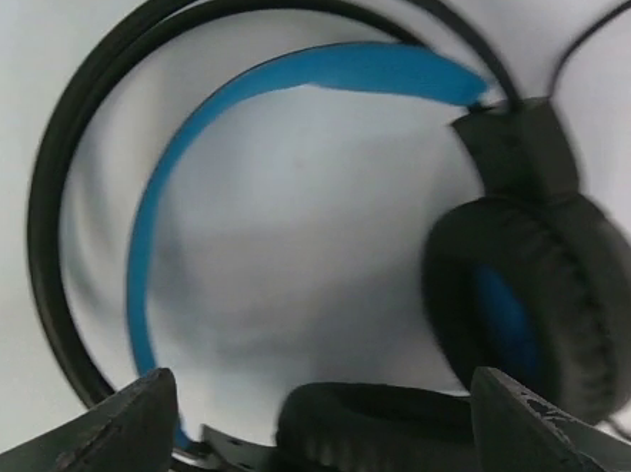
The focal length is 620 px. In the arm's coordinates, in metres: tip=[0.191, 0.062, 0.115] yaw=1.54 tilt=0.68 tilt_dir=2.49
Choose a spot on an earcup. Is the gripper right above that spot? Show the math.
Earcup: pixel (386, 434)
Going straight down, the gripper lands at: (211, 273)
Gap right in the picture: about 0.037 m
Gap up in the picture: about -0.042 m
Picture right, in the arm's axes = (cos(yaw), sin(yaw)) = (cos(1.54), sin(1.54)) = (0.031, 1.000)
Picture up, in the arm's axes = (-sin(yaw), cos(yaw)) = (-1.000, 0.031)
Move = gap right * picture right + gap up * picture up = 0.037 * (0.031, 1.000) + (-0.042) * (-1.000, 0.031) = (0.043, 0.036) m
New position = tip + move = (0.191, 0.062) + (0.043, 0.036) = (0.234, 0.098) m
Distance to move = sqrt(0.043^2 + 0.036^2) = 0.056 m
Lined up (within 0.02 m)? 0.056 >= 0.02, so no
